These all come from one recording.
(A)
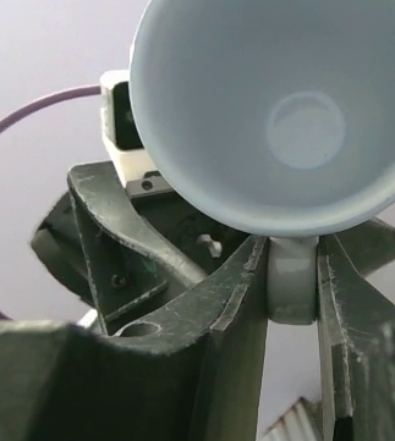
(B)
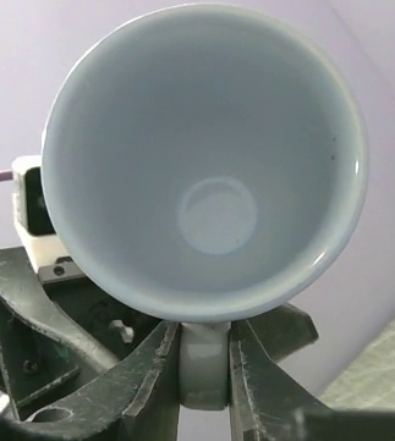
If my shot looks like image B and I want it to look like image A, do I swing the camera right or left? left
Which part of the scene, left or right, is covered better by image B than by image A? right
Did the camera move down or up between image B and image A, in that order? down
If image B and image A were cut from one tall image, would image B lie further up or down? up
